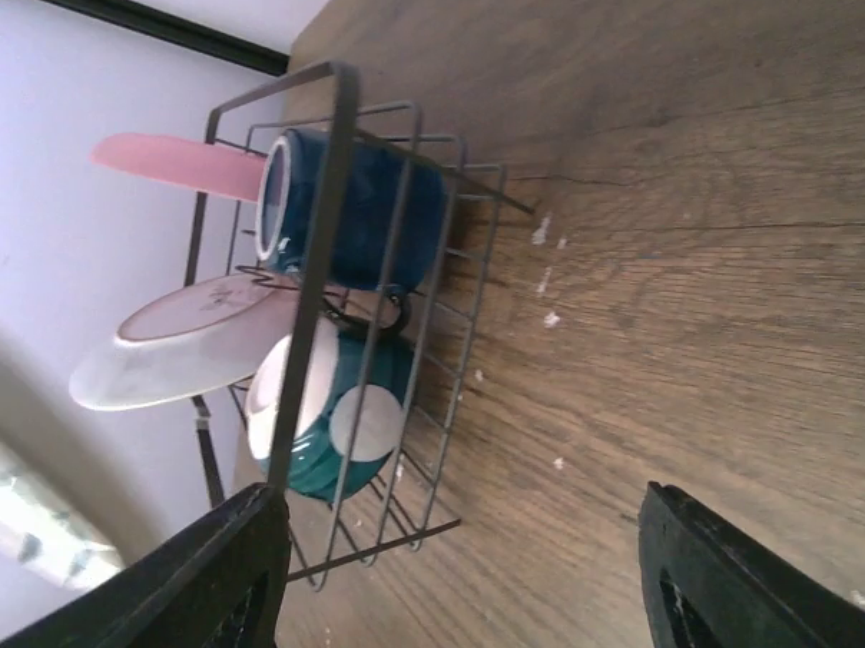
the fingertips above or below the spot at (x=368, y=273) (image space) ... below
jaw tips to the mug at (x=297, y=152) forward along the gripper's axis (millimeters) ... 220
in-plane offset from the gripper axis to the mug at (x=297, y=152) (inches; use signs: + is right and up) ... -3, 1
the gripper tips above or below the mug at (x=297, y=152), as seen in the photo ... below
